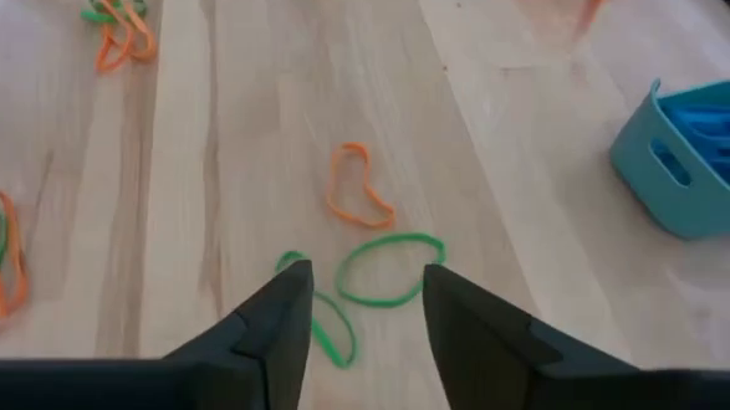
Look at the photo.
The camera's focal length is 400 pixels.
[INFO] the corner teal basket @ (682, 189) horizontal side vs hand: right
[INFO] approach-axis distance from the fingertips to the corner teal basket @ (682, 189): 5 inches
